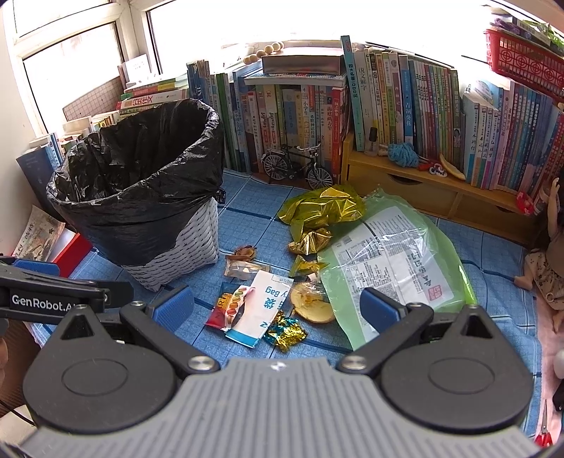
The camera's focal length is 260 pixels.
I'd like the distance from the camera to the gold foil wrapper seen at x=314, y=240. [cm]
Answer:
43.8 cm.
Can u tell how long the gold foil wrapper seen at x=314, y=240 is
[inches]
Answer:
2.9 in.
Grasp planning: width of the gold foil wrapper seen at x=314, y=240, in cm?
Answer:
3.6 cm.
